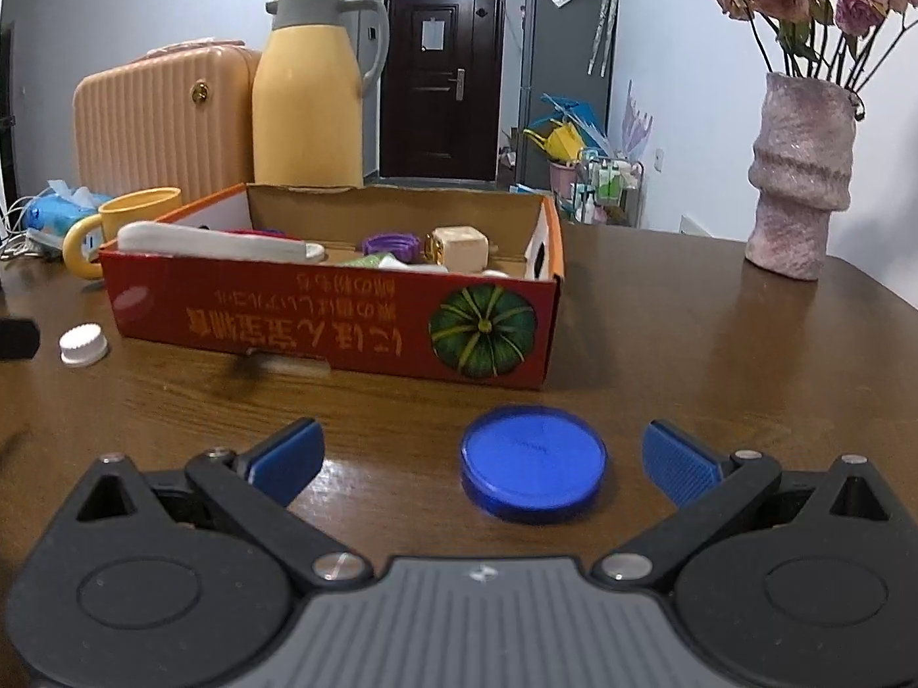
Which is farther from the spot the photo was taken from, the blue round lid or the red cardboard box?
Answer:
Farther: the red cardboard box
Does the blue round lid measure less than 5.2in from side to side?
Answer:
yes
